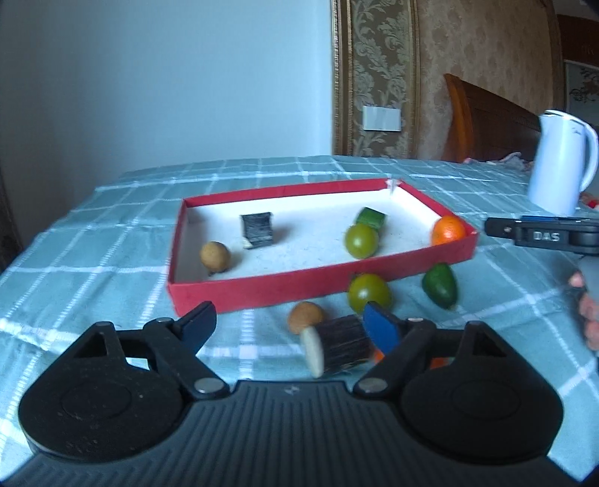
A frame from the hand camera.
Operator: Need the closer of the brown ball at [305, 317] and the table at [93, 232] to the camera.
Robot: brown ball
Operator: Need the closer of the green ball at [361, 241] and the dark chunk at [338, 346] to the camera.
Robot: dark chunk
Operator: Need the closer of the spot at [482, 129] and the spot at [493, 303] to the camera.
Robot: spot at [493, 303]
